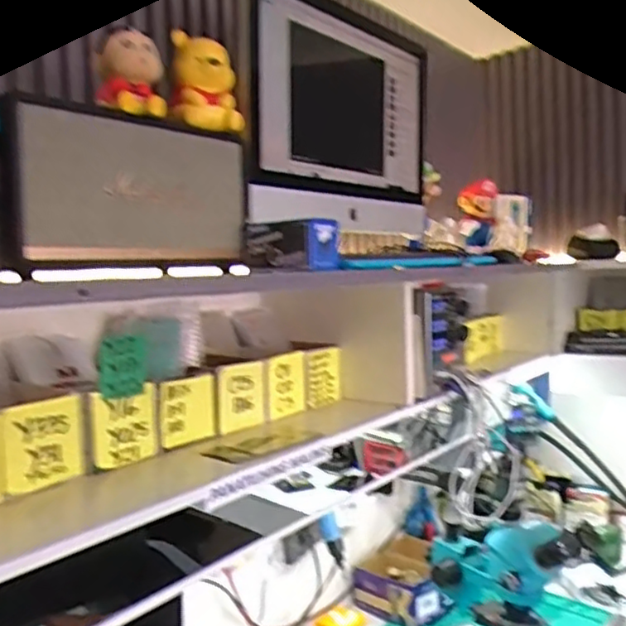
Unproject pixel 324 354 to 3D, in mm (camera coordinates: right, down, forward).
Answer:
(18, 67, 1056)

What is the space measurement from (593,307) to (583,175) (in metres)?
0.362

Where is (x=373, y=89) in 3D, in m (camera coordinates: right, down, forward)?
(0.106, -0.396, 1.157)

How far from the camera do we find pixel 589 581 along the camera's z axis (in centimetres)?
143.5

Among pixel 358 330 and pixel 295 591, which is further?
pixel 295 591

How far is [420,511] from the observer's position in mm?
1589

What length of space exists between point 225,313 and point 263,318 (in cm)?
9.0

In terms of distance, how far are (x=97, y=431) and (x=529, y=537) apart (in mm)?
778

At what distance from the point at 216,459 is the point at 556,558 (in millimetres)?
619

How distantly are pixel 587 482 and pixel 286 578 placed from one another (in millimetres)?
956

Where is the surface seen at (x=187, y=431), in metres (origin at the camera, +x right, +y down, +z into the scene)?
(-0.161, 0.152, 0.839)

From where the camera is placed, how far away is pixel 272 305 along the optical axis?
1161 millimetres

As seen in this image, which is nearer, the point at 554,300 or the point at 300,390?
the point at 300,390

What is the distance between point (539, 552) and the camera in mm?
1068

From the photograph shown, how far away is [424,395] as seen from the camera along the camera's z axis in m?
1.042

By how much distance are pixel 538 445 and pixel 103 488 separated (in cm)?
129.2

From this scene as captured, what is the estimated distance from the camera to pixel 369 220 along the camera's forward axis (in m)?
1.179

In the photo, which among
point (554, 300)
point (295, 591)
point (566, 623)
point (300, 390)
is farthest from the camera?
point (554, 300)

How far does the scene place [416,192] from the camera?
1.304m

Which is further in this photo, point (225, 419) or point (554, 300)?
point (554, 300)

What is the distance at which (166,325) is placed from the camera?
888mm

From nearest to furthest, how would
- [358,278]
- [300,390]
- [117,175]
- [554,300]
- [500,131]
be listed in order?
[117,175]
[358,278]
[300,390]
[554,300]
[500,131]

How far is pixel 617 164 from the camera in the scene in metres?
1.677
